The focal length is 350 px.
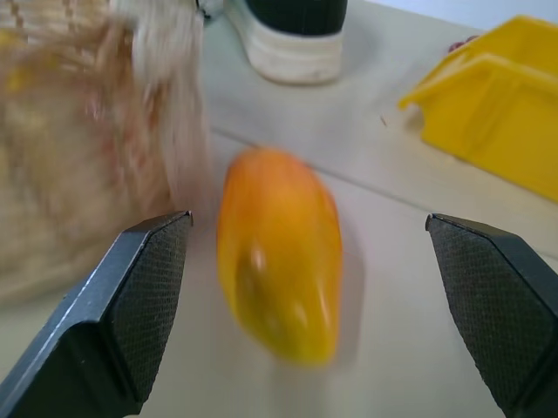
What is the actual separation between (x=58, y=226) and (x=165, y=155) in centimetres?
5.2

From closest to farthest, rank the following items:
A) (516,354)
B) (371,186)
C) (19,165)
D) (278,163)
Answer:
(516,354)
(19,165)
(278,163)
(371,186)

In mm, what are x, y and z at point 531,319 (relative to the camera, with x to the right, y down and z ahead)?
(46, 20, 61)

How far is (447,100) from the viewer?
0.823 feet

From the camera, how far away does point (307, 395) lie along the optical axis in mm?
148

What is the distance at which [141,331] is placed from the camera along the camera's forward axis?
0.221 feet

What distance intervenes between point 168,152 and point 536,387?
0.14 metres

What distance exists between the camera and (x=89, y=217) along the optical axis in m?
0.14

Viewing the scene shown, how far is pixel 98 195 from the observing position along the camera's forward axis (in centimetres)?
13.9

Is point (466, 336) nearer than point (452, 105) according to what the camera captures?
Yes

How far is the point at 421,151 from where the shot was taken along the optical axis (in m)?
0.28

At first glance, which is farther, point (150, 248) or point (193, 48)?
point (193, 48)

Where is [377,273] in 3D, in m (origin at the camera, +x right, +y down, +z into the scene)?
(0.058, 0.036, 0.195)

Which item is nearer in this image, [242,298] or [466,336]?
[466,336]

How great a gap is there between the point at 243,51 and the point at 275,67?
0.06 m

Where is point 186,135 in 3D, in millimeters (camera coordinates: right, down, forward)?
(-41, -34, 159)

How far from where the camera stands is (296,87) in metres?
0.32

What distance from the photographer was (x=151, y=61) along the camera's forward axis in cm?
12.0

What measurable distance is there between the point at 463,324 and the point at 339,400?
8.7cm

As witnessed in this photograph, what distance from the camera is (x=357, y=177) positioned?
25.5cm

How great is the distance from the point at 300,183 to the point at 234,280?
0.06 metres

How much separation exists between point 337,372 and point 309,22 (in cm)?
26.6

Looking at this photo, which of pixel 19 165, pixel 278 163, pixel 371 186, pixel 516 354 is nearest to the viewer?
pixel 516 354
